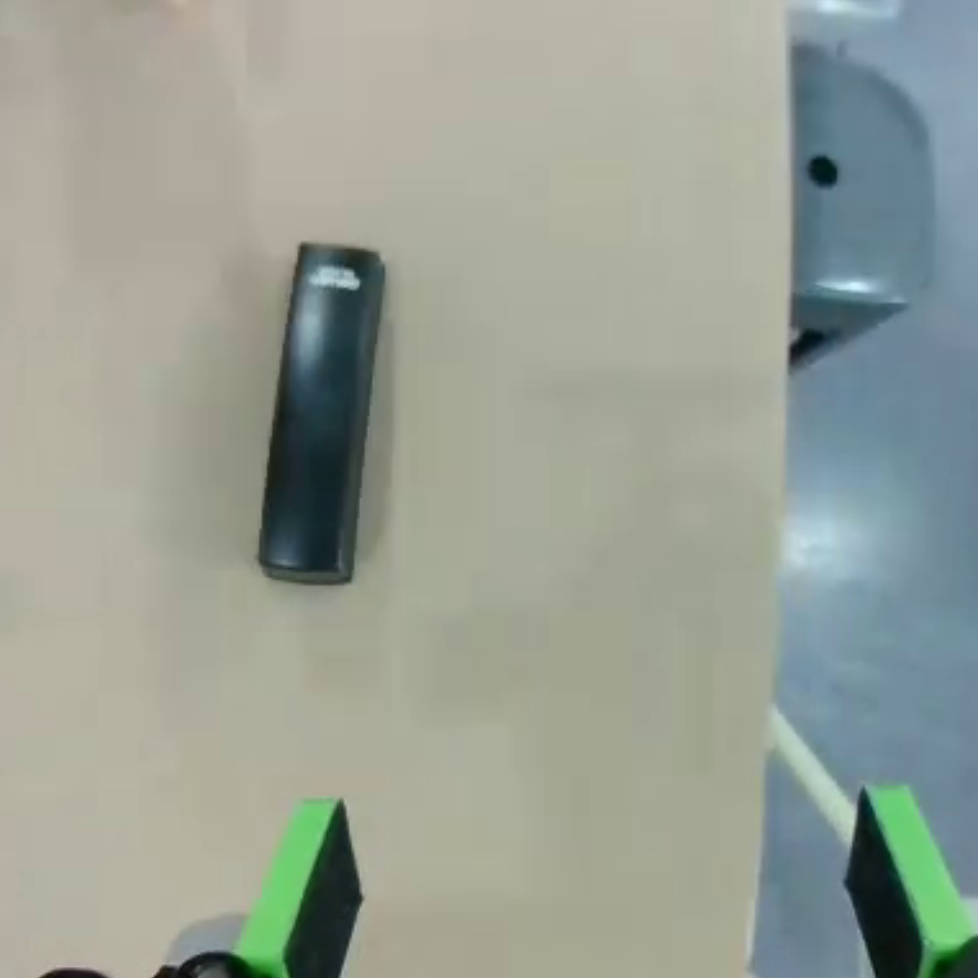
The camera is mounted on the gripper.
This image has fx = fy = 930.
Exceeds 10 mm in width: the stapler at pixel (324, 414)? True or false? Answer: True
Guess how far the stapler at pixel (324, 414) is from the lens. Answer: About 285 mm
